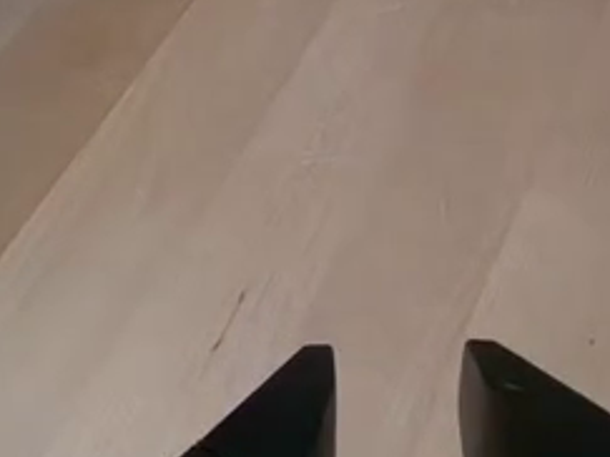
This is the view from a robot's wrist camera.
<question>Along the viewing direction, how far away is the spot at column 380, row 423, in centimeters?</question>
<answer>24.2 centimeters</answer>
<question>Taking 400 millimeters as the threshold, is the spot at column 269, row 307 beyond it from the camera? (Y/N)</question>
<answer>N</answer>
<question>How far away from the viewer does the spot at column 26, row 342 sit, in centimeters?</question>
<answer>24.7 centimeters</answer>
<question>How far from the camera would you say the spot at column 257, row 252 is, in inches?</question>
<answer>10.5 inches</answer>
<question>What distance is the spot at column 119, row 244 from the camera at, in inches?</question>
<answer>10.4 inches</answer>
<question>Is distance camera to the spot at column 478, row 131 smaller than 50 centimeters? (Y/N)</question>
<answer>Y</answer>
